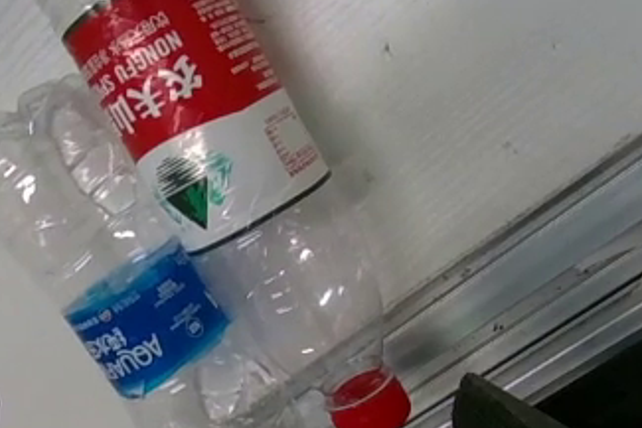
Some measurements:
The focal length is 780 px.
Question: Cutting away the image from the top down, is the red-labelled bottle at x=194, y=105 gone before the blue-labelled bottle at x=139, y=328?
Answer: yes

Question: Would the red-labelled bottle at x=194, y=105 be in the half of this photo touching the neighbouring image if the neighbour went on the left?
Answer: yes

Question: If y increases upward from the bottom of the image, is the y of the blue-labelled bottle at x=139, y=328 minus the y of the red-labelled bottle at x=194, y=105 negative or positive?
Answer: negative

